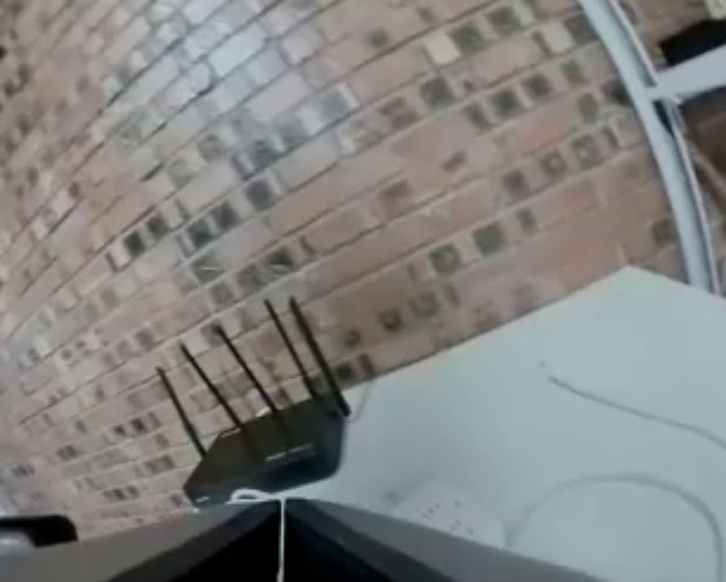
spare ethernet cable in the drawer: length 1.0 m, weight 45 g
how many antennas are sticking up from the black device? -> five antennas
How far is pixel 318,100 from where the picture was taken? -> 55.4 cm or so.
Distance of the point seen at 448,509 from the lens? -> 29.7 cm.
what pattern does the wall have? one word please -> brick
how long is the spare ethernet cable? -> 1.0 m
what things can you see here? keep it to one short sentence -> a black router with antennas, a white surface with cables and a white socket block, a brick wall, and part of a pale frame.
